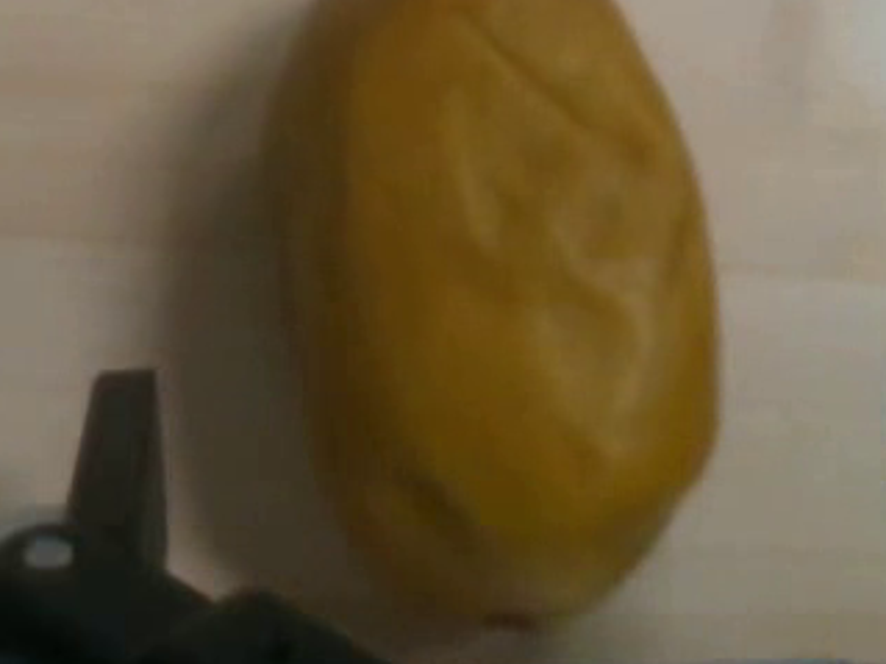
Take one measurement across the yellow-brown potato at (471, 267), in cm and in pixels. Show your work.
Physical size ≈ 5.2 cm
Endpoints: (288, 294), (706, 234)
Apparent size = sqrt((706 - 288)^2 + (294 - 234)^2) = 422 px
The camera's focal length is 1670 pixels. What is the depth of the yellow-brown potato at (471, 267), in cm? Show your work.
Distance = focal length * physical size / apparent size = 1670 * 5.2 / 422 = 20.6 cm
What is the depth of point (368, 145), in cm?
20.4
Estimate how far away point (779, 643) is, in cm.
24.3
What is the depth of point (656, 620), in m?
0.241
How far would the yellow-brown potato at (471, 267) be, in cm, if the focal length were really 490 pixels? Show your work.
Distance = focal length * physical size / apparent size = 490 * 5.2 / 422 = 6.0 cm
